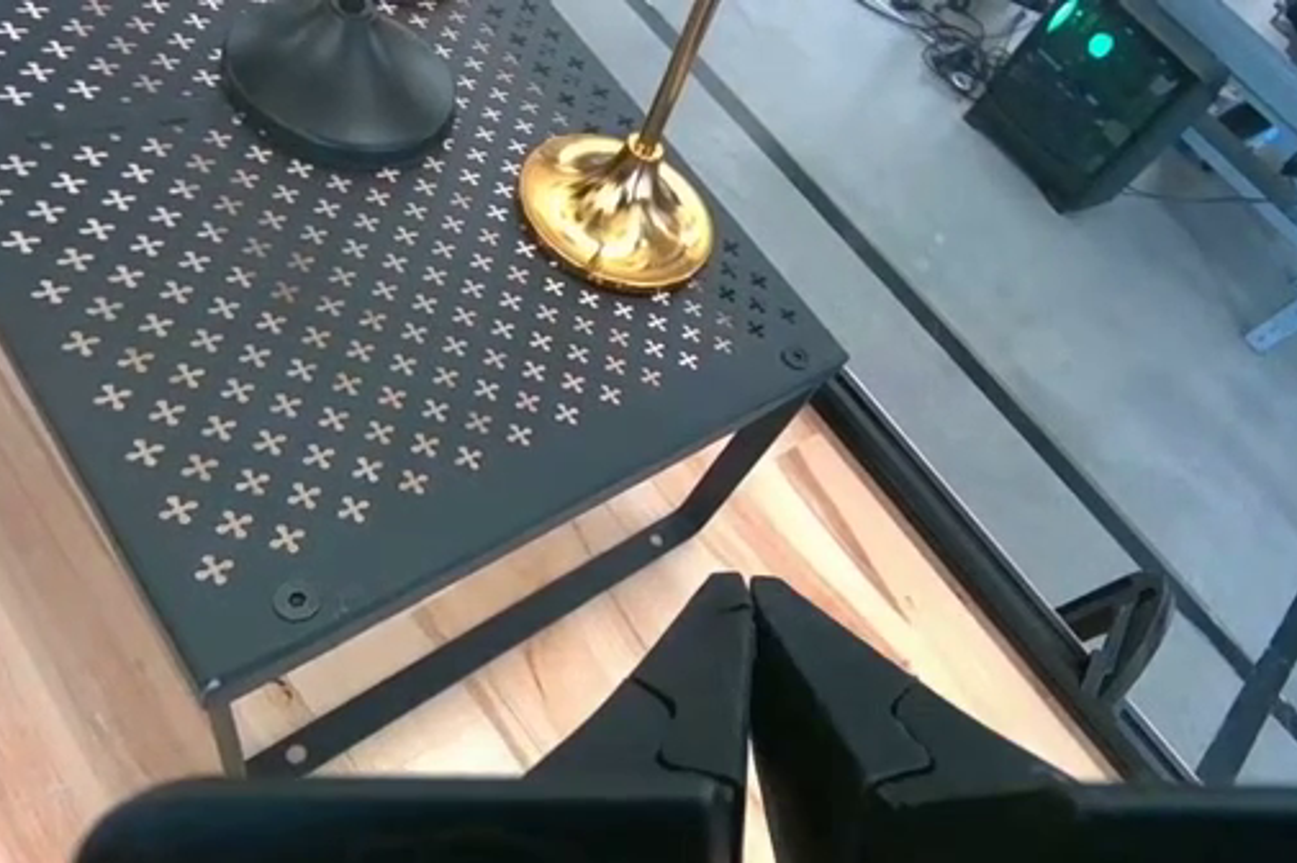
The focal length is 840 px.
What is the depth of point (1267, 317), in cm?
269.4
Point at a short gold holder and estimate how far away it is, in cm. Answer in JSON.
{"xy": [612, 206], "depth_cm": 25.1}
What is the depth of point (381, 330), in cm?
21.4
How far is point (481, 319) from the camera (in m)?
0.227
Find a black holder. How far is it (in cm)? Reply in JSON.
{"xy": [340, 80], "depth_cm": 23.4}
